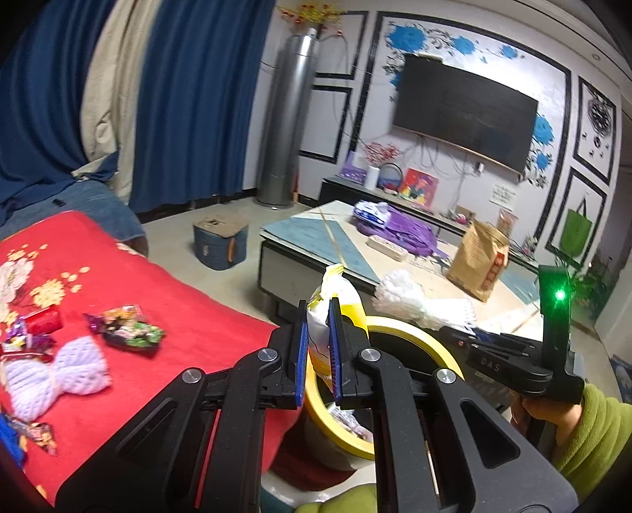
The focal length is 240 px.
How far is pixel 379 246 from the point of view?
91.5cm

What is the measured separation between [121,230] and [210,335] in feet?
2.621

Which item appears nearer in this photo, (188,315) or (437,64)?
(188,315)

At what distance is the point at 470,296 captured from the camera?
2.417 feet

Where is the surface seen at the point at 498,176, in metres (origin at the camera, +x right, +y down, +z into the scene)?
(1.549, -0.630, 1.561)

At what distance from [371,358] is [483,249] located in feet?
2.701

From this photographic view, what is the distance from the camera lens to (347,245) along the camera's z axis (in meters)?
0.910

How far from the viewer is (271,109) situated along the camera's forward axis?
210.0cm

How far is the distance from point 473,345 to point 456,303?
8.7 centimetres

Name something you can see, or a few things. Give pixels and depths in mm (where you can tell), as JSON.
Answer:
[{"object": "green-and-purple wrapper", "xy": [126, 328], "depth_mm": 205}, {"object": "white foam net", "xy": [59, 375]}, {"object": "red wrapper", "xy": [44, 319]}, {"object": "yellow-and-white snack bag", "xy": [347, 297]}]

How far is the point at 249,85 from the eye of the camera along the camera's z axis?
174.3 cm

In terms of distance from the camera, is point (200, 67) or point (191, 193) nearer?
point (200, 67)

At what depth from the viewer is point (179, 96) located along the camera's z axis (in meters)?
1.331

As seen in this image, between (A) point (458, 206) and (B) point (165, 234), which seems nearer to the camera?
(B) point (165, 234)

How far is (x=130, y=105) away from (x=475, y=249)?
2.034 m

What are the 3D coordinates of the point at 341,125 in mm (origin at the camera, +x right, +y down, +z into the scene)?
(252, -1233, 2157)

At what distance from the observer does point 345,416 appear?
0.412 m

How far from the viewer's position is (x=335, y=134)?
7.266 feet
